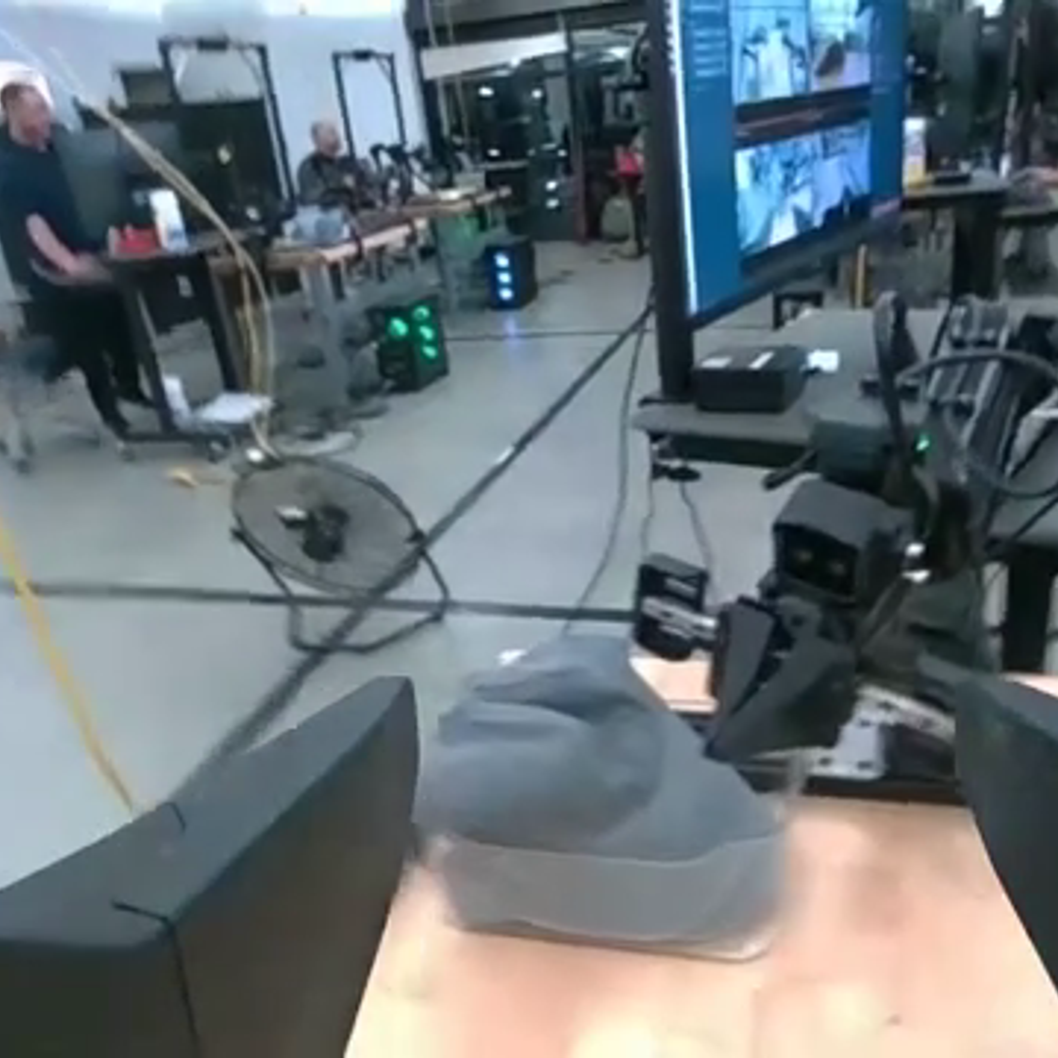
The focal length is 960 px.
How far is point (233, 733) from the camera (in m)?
2.404
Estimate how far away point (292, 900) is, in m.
0.074
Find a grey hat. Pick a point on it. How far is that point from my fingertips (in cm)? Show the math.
Where the fingertips would meet: at (675, 704), depth ≈ 11.0 cm
Grey hat: at (580, 794), depth ≈ 58.3 cm
Forward = object depth - fingertip depth = 58.3 - 11.0 = 47.3 cm
Right of the fingertips ≈ -1.4 cm
Down from the fingertips ≈ 13.8 cm
Distance = sqrt(forward^2 + right^2 + down^2) = sqrt(47.3^2 + (-1.4)^2 + 13.8^2) = 49.3 cm
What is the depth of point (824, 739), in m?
0.463
